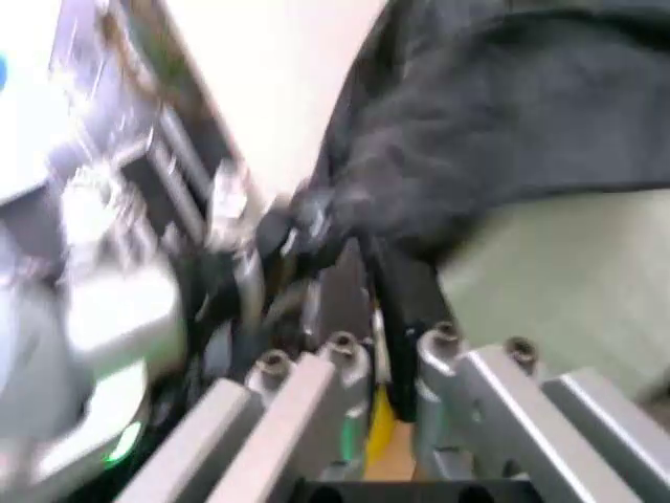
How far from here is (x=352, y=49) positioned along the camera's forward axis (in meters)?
0.500
